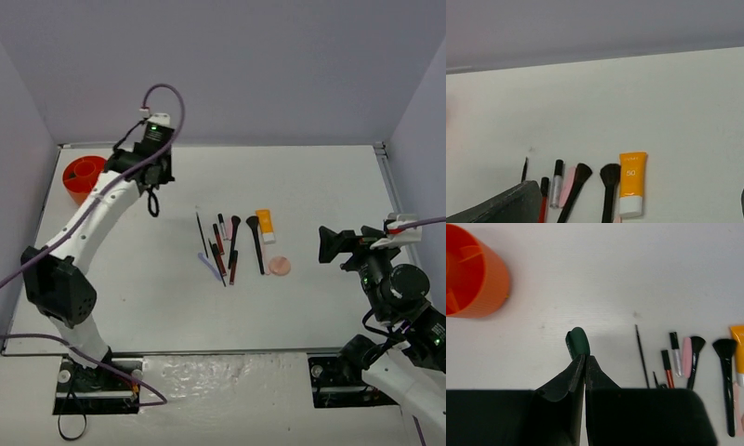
Operator: How far apart sideways are the gripper tips and the tube at (632, 182), and in what direction?
Robot: 1.1 cm to the left
Operator: The tube at (632, 182): how far in front of the fingers, along the direction the hand points?
a. 41.9 cm
b. 85.0 cm
c. 172.2 cm
d. 20.7 cm
Robot: d
